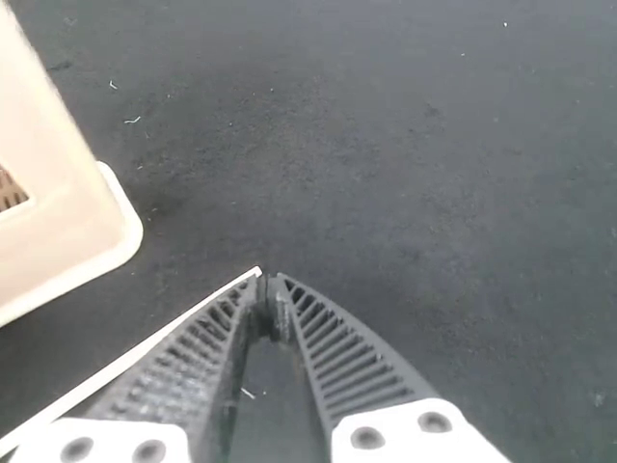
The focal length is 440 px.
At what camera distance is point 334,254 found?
20.4 centimetres

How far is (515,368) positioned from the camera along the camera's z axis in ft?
0.579

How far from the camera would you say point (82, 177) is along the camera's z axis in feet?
0.538

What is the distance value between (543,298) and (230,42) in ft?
0.763

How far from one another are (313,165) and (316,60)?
0.084 meters

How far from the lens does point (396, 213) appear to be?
0.215 metres

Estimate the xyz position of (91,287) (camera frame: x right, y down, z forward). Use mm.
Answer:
(-95, 28, 197)

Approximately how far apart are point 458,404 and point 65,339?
16.2cm

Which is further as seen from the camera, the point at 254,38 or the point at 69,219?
the point at 254,38

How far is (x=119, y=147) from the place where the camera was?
0.240 metres

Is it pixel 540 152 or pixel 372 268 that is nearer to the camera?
pixel 372 268

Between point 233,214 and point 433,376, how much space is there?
0.379ft

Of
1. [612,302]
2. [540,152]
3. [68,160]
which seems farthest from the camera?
[540,152]

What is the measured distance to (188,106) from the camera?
255mm

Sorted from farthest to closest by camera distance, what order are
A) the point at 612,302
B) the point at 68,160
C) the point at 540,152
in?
1. the point at 540,152
2. the point at 612,302
3. the point at 68,160

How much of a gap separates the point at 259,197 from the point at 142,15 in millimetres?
176

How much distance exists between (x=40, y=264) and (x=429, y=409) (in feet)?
0.541

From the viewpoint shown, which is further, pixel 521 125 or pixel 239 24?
pixel 239 24

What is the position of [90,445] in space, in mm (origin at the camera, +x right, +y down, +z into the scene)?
(-35, 36, 72)

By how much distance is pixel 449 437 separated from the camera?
2.96 inches

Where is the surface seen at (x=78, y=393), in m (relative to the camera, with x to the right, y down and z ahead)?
(-0.088, 0.066, 0.173)

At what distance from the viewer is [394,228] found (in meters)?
0.211

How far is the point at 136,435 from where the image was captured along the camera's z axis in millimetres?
73
